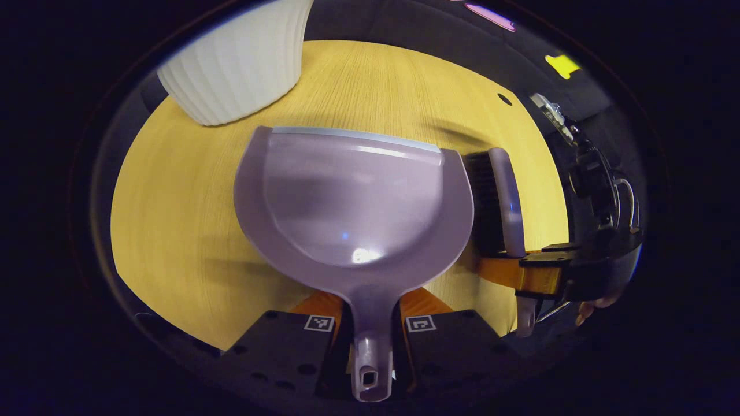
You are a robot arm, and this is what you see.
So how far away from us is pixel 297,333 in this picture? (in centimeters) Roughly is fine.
~6 cm.
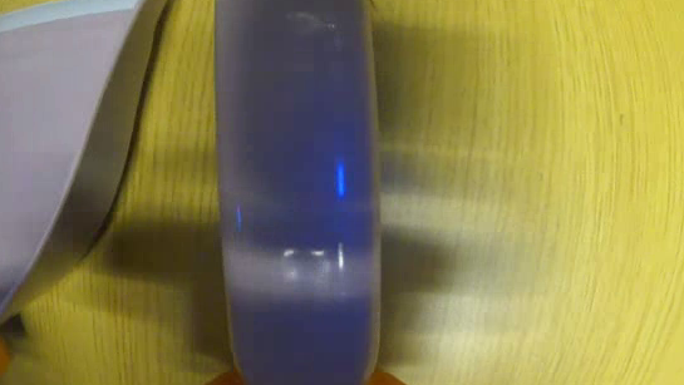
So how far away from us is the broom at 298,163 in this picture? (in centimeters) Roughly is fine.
~8 cm.
